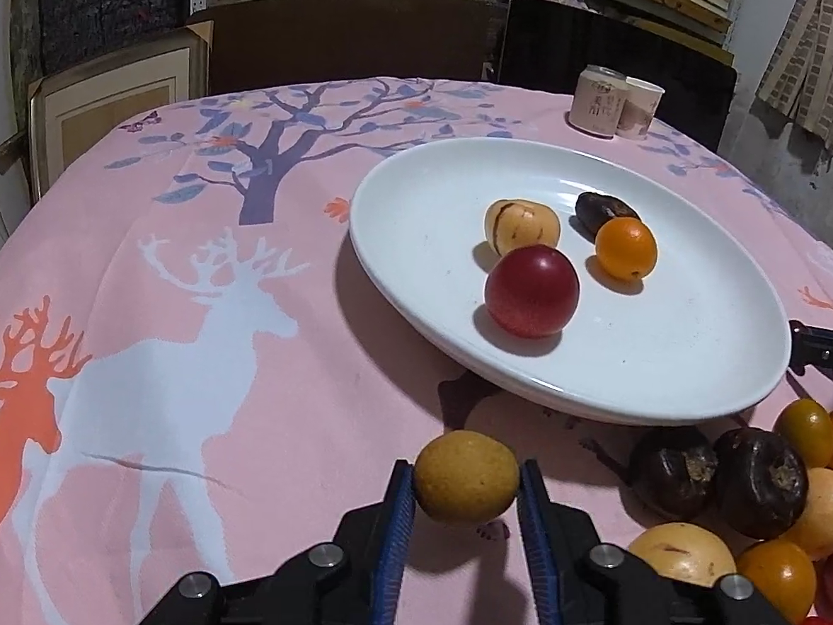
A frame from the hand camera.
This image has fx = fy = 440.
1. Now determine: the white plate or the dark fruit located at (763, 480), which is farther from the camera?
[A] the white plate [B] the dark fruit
[A] the white plate
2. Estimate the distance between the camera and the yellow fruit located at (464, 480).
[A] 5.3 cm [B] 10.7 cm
[B] 10.7 cm
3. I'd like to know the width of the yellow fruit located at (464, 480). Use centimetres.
2.8 cm.
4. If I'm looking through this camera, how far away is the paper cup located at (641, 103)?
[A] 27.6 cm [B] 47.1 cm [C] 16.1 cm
[B] 47.1 cm
